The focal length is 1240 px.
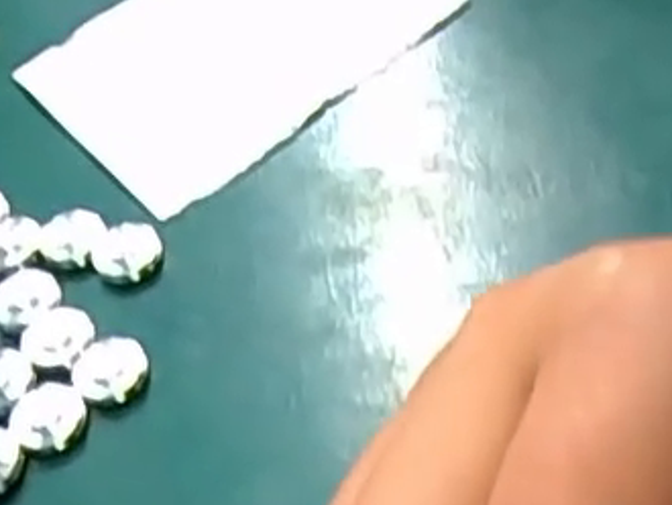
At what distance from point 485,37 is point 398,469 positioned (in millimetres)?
193

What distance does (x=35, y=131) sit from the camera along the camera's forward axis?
1.118 feet

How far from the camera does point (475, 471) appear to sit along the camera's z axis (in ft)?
0.478

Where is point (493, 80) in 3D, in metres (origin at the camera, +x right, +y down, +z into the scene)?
(0.040, -0.044, 0.312)

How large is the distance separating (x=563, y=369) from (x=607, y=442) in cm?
1.1

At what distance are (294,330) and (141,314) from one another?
37 mm

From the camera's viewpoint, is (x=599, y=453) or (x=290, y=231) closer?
(x=599, y=453)

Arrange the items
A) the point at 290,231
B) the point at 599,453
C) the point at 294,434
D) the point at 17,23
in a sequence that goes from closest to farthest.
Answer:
the point at 599,453 → the point at 294,434 → the point at 290,231 → the point at 17,23

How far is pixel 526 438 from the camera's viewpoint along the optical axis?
0.458 feet

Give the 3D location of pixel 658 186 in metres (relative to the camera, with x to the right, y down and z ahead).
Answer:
(0.075, -0.016, 0.284)

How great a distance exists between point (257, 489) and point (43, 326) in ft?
0.220

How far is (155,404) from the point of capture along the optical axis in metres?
0.281

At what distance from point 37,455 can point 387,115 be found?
0.116m

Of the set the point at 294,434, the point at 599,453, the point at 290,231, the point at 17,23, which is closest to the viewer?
the point at 599,453

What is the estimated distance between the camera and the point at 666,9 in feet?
1.047

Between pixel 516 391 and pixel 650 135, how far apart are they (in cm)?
15.9

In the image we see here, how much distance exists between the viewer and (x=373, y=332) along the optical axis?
280 mm

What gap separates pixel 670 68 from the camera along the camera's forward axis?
30.6 cm

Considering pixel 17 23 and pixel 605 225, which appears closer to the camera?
pixel 605 225

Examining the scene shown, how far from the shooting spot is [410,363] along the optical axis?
0.274m

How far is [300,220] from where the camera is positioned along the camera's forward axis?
0.301 meters

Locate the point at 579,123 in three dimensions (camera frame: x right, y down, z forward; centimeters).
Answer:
(5.9, -3.2, 29.9)

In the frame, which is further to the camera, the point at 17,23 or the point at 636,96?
the point at 17,23
